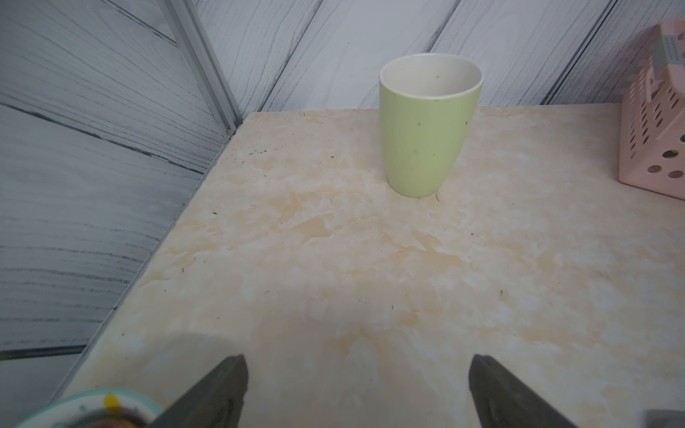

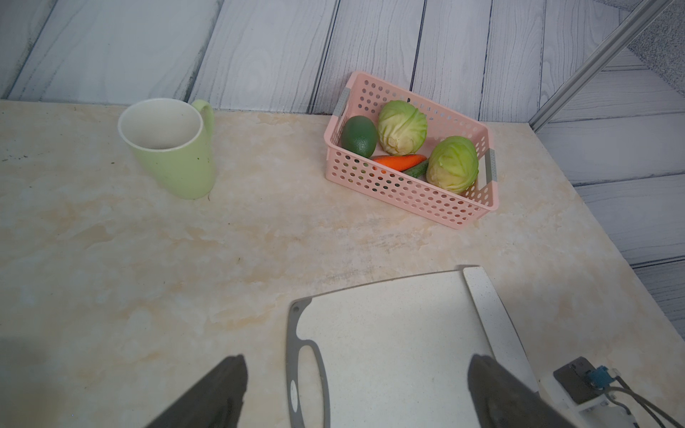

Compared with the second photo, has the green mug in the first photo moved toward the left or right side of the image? right
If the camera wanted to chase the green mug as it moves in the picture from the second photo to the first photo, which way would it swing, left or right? right
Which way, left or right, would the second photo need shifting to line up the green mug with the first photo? right
